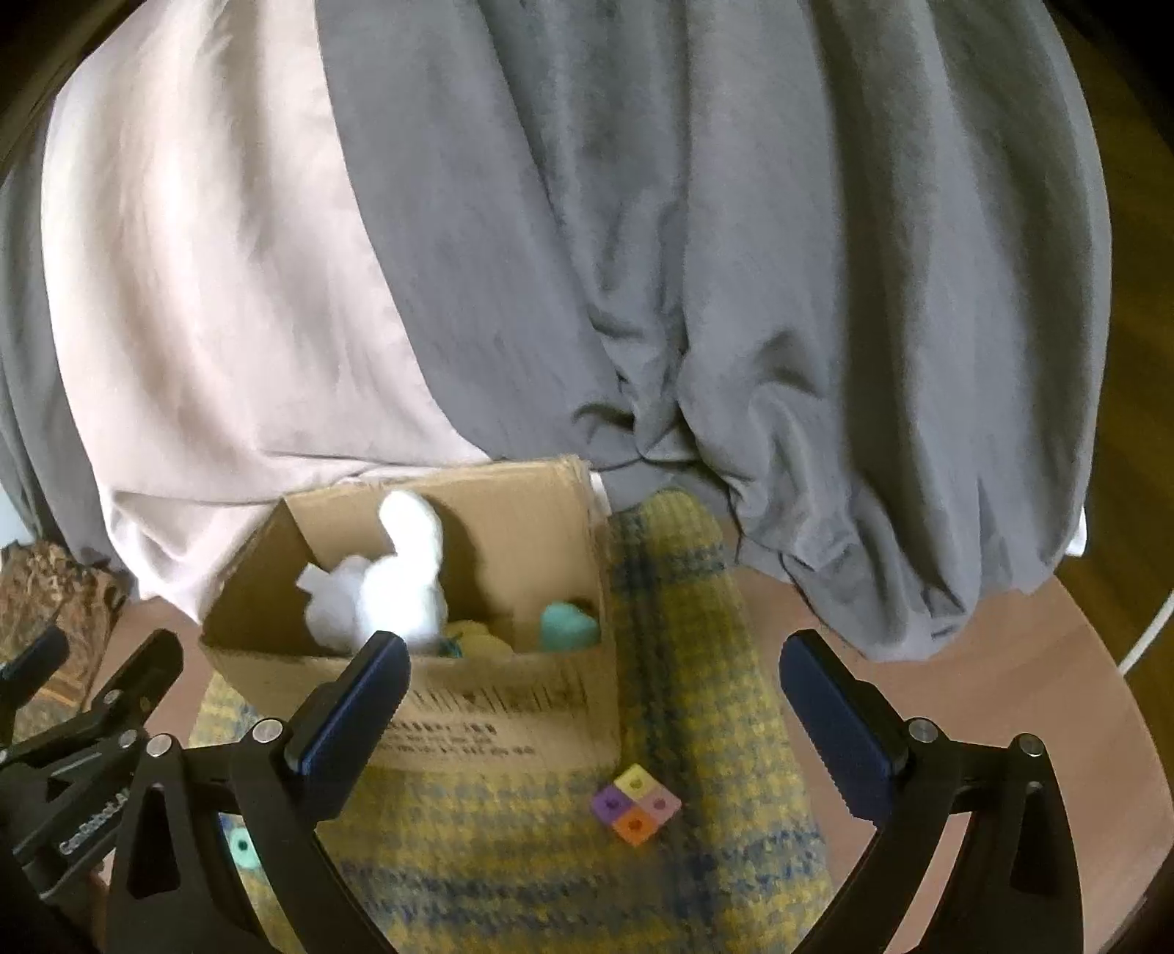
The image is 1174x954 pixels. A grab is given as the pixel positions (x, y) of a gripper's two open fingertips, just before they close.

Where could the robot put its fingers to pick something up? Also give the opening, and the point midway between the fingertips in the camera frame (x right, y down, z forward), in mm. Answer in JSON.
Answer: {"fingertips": [[618, 854], [684, 793]], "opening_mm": 58, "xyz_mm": [37, 195, 224]}

